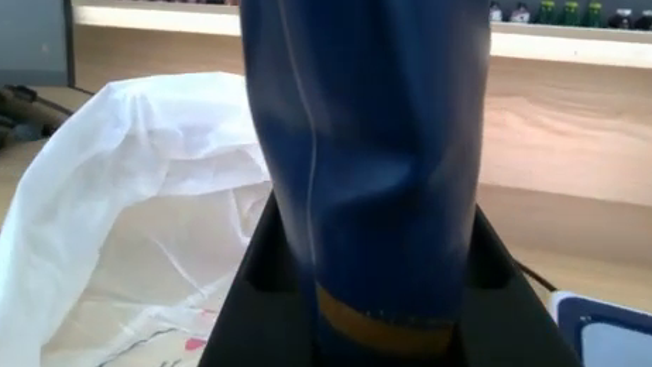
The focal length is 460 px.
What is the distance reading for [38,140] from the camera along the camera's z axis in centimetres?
59.5

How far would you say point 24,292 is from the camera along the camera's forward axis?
0.778 ft

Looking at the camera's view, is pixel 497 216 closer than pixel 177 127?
No

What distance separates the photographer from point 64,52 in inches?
17.94

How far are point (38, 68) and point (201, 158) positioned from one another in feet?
0.747

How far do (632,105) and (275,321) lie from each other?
0.510 metres

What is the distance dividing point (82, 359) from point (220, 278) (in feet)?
0.350

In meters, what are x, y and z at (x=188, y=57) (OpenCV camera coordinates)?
(-0.159, -0.146, 0.530)

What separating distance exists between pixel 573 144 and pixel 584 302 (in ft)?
0.976

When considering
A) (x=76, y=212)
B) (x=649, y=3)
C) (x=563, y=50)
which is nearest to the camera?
(x=76, y=212)

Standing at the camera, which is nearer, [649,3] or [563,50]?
[563,50]

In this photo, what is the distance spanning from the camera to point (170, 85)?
0.335m

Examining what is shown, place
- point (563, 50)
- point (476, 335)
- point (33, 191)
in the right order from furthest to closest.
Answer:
1. point (563, 50)
2. point (33, 191)
3. point (476, 335)

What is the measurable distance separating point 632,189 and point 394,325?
543 mm

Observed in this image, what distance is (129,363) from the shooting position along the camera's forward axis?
0.901 ft

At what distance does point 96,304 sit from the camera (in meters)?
0.304

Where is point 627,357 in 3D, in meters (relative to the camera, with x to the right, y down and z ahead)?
(0.141, 0.081, 0.216)

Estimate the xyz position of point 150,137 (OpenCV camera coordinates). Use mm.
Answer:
(-131, -34, 344)

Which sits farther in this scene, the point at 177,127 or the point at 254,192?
the point at 254,192

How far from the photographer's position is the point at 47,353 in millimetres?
261

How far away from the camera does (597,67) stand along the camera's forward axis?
0.451 m

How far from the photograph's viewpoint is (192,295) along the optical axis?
0.333 m

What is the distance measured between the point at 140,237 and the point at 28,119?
0.390 meters
